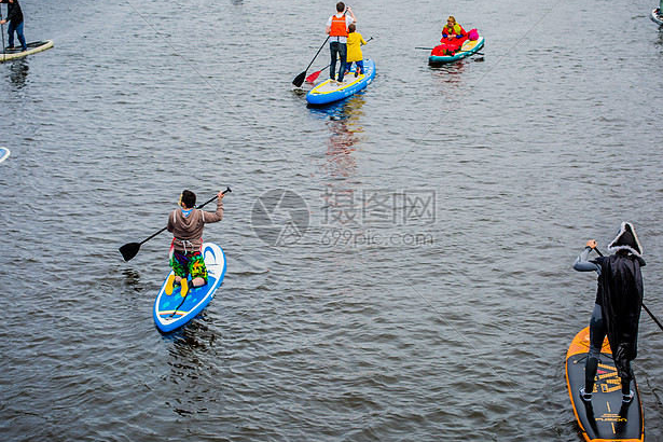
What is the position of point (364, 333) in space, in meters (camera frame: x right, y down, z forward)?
(0.63, 2.11, 14.24)

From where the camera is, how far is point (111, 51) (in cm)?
3262

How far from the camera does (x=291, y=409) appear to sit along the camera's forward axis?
1231 cm

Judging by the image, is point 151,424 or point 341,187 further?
point 341,187

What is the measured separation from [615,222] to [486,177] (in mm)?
3841

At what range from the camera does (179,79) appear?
29.1 m

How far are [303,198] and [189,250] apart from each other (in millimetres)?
5617

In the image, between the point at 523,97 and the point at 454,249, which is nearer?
the point at 454,249

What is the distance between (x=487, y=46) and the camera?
32.2 metres

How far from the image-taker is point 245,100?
26.5m

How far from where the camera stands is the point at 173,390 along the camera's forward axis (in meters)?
12.7

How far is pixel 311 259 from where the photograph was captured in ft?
55.1

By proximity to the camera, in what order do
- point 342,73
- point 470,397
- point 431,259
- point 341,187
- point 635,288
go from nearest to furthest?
1. point 635,288
2. point 470,397
3. point 431,259
4. point 341,187
5. point 342,73

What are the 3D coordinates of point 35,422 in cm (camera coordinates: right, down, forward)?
(-464, 315, 1197)

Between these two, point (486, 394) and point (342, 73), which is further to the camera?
point (342, 73)

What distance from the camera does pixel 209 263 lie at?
16.0 metres

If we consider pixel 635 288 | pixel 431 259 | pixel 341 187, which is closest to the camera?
pixel 635 288

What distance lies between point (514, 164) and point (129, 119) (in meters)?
12.5

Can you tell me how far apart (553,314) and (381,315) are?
130 inches

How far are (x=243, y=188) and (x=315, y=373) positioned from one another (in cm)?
807

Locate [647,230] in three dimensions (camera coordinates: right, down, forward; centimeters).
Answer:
(735, 21, 1758)

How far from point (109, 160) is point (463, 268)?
11164mm

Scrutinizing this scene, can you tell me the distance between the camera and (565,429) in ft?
37.9
